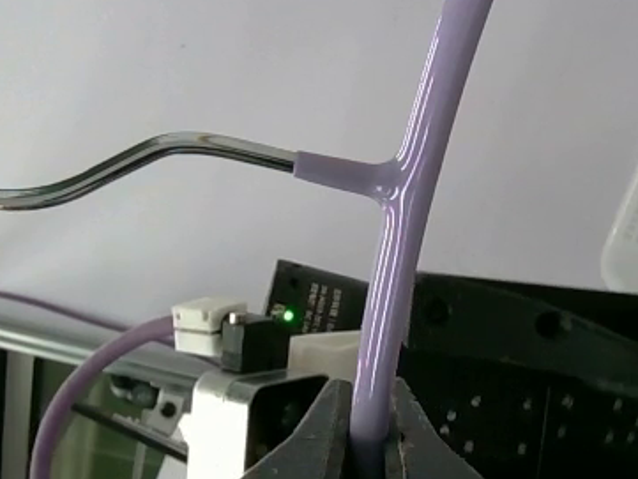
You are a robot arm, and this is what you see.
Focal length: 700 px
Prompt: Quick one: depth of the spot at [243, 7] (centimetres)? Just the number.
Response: 77.7

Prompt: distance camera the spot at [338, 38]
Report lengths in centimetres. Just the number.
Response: 78.0

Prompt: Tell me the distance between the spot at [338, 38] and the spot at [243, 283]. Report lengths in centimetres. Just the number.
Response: 33.7

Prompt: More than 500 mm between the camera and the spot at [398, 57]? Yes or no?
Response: yes

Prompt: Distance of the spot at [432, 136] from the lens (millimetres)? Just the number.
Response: 97

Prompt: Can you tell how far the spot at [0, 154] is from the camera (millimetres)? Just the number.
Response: 877

